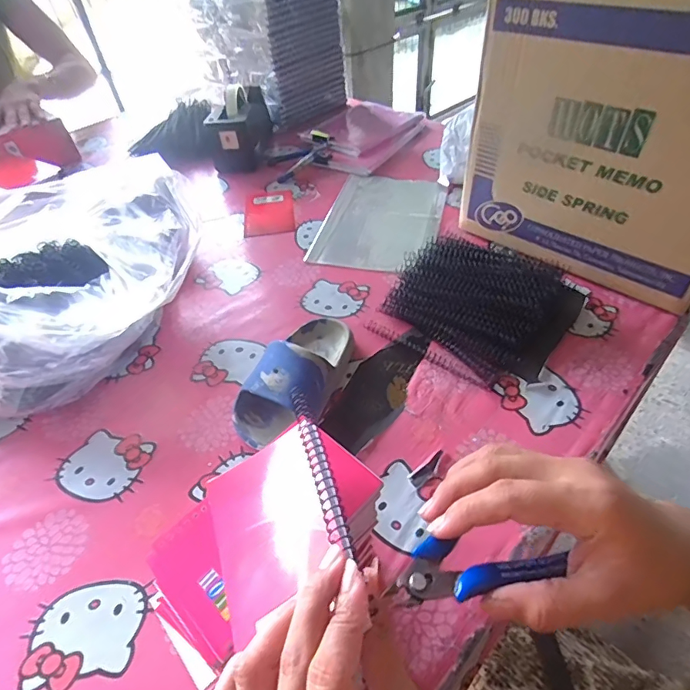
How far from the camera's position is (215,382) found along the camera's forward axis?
0.516 m

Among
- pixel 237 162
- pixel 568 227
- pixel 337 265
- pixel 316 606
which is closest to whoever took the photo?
pixel 316 606

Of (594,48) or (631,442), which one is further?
(631,442)

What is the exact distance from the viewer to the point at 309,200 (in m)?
0.782

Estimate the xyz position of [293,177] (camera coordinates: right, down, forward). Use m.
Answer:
(-0.092, -0.302, 0.837)

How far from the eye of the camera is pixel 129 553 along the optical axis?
389mm

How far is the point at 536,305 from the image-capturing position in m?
0.493

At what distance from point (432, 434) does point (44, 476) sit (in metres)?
0.375

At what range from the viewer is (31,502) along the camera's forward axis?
42.6 cm

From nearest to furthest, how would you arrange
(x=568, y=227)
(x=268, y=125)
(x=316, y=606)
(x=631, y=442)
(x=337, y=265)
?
1. (x=316, y=606)
2. (x=568, y=227)
3. (x=337, y=265)
4. (x=268, y=125)
5. (x=631, y=442)

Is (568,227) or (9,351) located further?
(568,227)

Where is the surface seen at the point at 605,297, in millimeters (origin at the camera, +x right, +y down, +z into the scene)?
(319, -58, 567)

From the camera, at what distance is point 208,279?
64.4 centimetres

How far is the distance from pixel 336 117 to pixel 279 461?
103.3 cm

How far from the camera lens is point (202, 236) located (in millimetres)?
741

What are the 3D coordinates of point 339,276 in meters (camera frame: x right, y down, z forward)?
(-0.008, -0.095, 0.639)

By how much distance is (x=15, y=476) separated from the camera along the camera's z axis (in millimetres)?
446

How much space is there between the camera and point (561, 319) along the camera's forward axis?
0.517 m

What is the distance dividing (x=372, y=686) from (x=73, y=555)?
0.309 m

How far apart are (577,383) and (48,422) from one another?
0.555m

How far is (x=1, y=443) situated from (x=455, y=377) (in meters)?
0.476

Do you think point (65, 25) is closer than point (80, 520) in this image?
No

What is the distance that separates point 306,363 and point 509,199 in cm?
36.1
